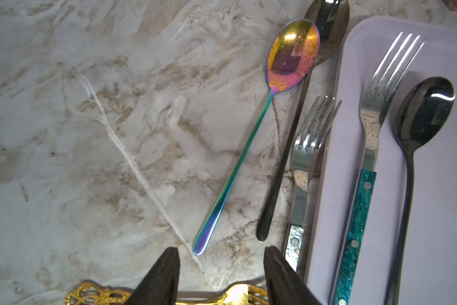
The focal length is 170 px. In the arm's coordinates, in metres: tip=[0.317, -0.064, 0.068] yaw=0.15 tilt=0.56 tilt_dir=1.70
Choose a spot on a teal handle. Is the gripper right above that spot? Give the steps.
Teal handle: pixel (205, 233)
Going straight down, the gripper lands at: (223, 225)
Gap right in the picture: about -0.016 m
Gap up in the picture: about -0.007 m
Picture right, in the arm's axes = (cos(yaw), sin(yaw)) = (cos(0.15), sin(0.15)) = (0.989, 0.149)
Picture up, in the arm's axes = (-sin(yaw), cos(yaw)) = (-0.149, 0.989)
Move = gap right * picture right + gap up * picture up = -0.016 * (0.989, 0.149) + (-0.007) * (-0.149, 0.989) = (-0.015, -0.009) m
Goal = tip + move = (0.317, -0.064) + (-0.015, -0.009) = (0.302, -0.073) m
Distance to move = sqrt((-0.015)^2 + (-0.009)^2) = 0.017 m
Lined up (within 0.02 m)? 0.017 < 0.02, so yes
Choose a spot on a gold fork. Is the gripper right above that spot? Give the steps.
Gold fork: pixel (90, 293)
Going straight down, the gripper lands at: (223, 225)
Gap right in the picture: about -0.119 m
Gap up in the picture: about -0.055 m
Picture right, in the arm's axes = (cos(yaw), sin(yaw)) = (cos(0.15), sin(0.15)) = (0.989, 0.149)
Picture up, in the arm's axes = (-sin(yaw), cos(yaw)) = (-0.149, 0.989)
Move = gap right * picture right + gap up * picture up = -0.119 * (0.989, 0.149) + (-0.055) * (-0.149, 0.989) = (-0.109, -0.072) m
Goal = tip + move = (0.317, -0.064) + (-0.109, -0.072) = (0.208, -0.136) m
Distance to move = sqrt((-0.109)^2 + (-0.072)^2) = 0.131 m
Lined up (within 0.02 m)? 0.131 >= 0.02, so no
